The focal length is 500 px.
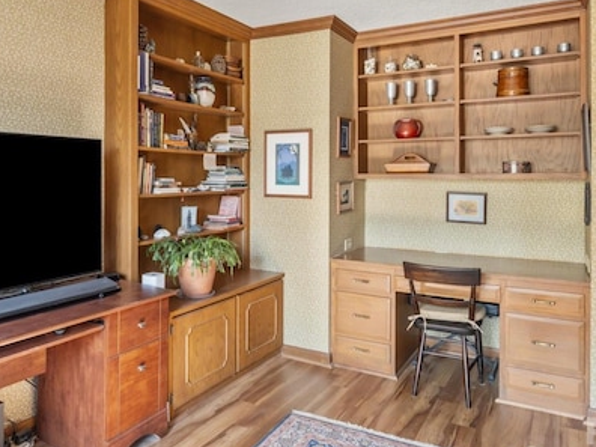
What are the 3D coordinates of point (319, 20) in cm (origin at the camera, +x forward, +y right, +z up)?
(361, 16, 149)

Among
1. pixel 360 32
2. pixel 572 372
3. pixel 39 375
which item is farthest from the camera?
pixel 360 32

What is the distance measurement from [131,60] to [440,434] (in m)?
2.73

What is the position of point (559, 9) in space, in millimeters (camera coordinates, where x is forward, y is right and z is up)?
(3397, 1734, 1433)

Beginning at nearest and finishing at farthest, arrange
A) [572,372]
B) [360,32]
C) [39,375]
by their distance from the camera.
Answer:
1. [39,375]
2. [572,372]
3. [360,32]

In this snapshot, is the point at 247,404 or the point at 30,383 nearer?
the point at 30,383

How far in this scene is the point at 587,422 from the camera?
3.09 meters

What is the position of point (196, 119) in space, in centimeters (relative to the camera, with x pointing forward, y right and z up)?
(370, -77, 79)

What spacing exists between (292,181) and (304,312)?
1.01 metres

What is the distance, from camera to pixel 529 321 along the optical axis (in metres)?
3.27

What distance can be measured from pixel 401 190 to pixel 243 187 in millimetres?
1358

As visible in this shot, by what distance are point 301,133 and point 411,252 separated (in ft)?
4.36

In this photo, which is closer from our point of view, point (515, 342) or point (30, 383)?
point (30, 383)

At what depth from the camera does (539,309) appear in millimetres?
3249

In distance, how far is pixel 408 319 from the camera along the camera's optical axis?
3.89 meters

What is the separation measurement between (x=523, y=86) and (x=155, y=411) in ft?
10.5

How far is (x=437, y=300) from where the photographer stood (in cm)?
353

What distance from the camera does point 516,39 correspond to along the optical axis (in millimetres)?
3757

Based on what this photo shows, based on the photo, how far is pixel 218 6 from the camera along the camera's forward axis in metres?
3.35

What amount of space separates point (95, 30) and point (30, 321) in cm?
173

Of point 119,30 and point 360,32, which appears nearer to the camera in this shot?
point 119,30

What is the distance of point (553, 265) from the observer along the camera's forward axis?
12.0ft

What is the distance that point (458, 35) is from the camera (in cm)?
374
